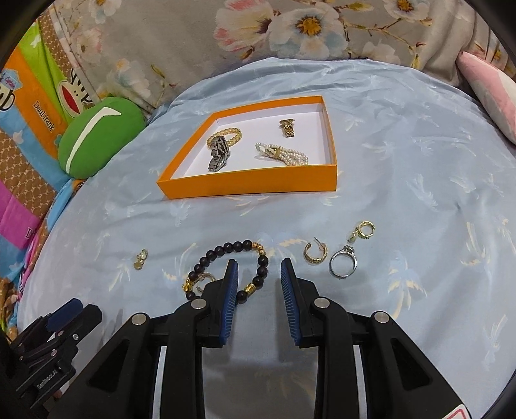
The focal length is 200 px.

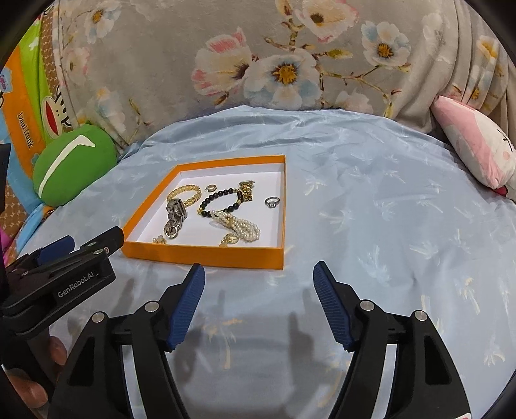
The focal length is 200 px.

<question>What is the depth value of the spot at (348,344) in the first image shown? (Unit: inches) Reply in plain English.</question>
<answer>It's about 2.1 in away.</answer>
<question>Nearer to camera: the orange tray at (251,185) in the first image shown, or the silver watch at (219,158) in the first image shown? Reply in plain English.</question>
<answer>The orange tray is nearer the lens.</answer>
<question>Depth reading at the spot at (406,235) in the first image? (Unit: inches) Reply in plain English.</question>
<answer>Somewhere near 5.1 in.</answer>
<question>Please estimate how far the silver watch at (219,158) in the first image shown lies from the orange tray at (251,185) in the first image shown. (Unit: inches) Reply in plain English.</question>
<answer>Somewhere around 3.5 in.</answer>
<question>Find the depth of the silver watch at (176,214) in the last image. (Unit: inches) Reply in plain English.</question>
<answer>Around 9.8 in.</answer>
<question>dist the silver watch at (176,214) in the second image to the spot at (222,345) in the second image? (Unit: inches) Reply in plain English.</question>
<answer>approx 7.0 in</answer>
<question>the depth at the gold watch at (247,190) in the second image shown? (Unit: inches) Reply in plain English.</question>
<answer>Estimated at 11.1 in.</answer>
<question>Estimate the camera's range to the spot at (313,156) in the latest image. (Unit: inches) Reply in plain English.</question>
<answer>Around 14.7 in.</answer>
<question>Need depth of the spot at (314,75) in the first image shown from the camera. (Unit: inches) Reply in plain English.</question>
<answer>Maybe 14.7 in.</answer>
